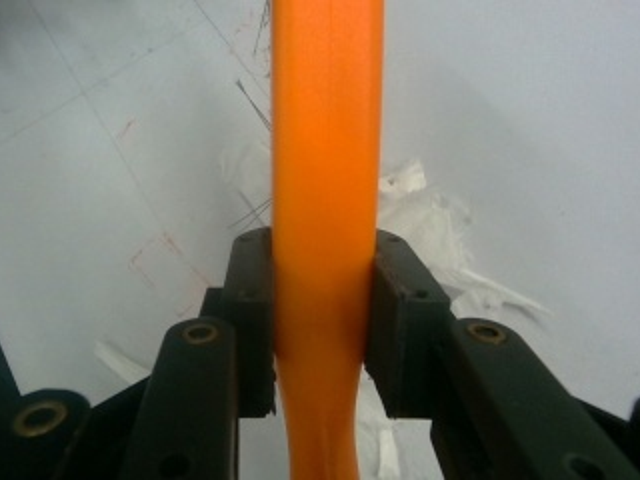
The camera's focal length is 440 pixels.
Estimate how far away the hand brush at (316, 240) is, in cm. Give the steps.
True size ≈ 2.1 cm
Endpoints: (273, 240), (375, 240)
Apparent size = 375 − 273 = 102 px
Distance = focal length × true size ÷ apparent size = 440 × 2.1 ÷ 102 = 9.1 cm
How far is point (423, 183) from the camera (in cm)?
23.2
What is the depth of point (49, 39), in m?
0.285
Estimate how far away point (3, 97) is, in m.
0.276
